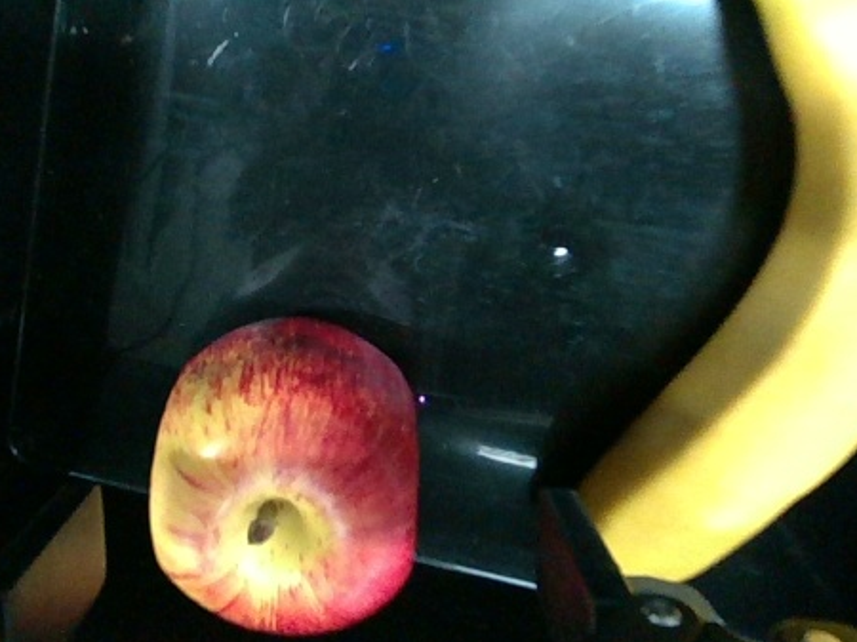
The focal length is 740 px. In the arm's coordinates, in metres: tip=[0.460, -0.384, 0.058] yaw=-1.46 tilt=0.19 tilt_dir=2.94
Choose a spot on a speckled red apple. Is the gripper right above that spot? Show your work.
Speckled red apple: at (288, 477)
Going straight down, the gripper lands at: (319, 529)
Error right in the picture ≈ -0.005 m
Error up in the picture ≈ 0.015 m
Picture right, in the arm's axes = (cos(yaw), sin(yaw)) = (cos(-1.46), sin(-1.46)) = (0.111, -0.994)
Picture up, in the arm's axes = (-sin(yaw), cos(yaw)) = (0.994, 0.111)
Move = error right × picture right + error up × picture up = -0.005 × (0.111, -0.994) + 0.015 × (0.994, 0.111) = (0.014, 0.007) m
Goal = tip + move = (0.460, -0.384) + (0.014, 0.007) = (0.474, -0.377) m
Length of the move = √(0.014² + 0.007²) = 0.016 m
Lined up (within 0.02 m)? 0.016 < 0.02, so yes
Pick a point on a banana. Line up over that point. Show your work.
Banana: at (837, 263)
Going straight down, the gripper lands at: (319, 529)
Error right in the picture ≈ 0.121 m
Error up in the picture ≈ 0.053 m
Picture right, in the arm's axes = (cos(yaw), sin(yaw)) = (cos(-1.46), sin(-1.46)) = (0.111, -0.994)
Picture up, in the arm's axes = (-sin(yaw), cos(yaw)) = (0.994, 0.111)
Move = error right × picture right + error up × picture up = 0.121 × (0.111, -0.994) + 0.053 × (0.994, 0.111) = (0.066, -0.114) m
Goal = tip + move = (0.460, -0.384) + (0.066, -0.114) = (0.526, -0.498) m
Length of the move = √(0.066² + (-0.114)²) = 0.132 m
Lined up already (within 0.02 m)? 0.132 ≥ 0.02, so no
